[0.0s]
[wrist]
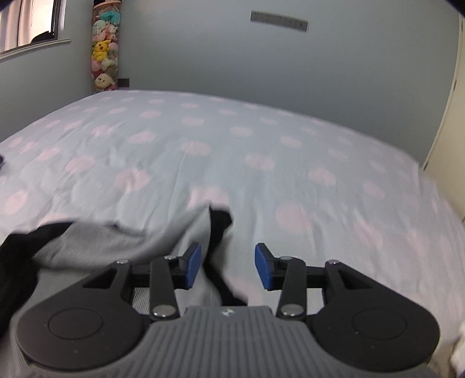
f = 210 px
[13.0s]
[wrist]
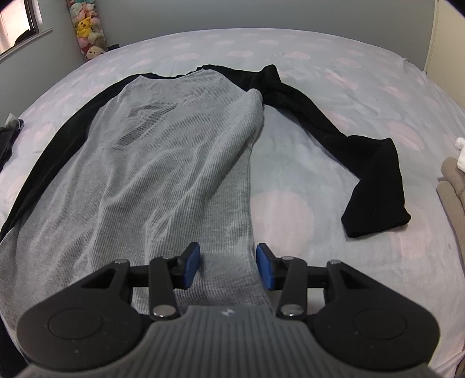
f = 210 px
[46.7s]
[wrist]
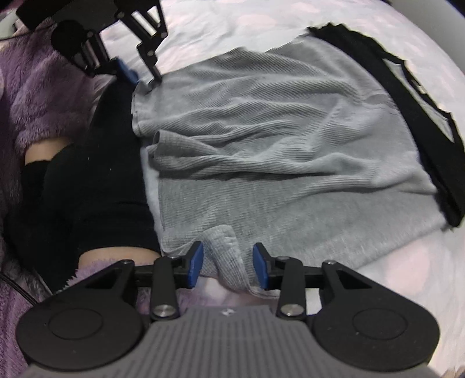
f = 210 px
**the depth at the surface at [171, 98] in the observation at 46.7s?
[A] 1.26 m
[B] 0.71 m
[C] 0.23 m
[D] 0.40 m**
C

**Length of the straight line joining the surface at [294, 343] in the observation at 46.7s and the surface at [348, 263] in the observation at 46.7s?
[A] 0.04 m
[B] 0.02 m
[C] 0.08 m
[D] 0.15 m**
D

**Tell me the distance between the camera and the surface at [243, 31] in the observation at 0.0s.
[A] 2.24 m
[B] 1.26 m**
B

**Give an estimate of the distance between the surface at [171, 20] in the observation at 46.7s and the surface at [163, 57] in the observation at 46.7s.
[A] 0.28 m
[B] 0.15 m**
B

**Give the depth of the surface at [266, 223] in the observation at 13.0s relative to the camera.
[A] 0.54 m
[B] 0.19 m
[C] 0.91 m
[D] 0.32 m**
B

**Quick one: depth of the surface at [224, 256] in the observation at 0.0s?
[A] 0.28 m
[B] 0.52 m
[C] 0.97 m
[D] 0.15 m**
A

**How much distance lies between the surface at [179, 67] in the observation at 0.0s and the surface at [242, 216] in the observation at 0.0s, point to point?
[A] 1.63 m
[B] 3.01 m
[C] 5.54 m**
A

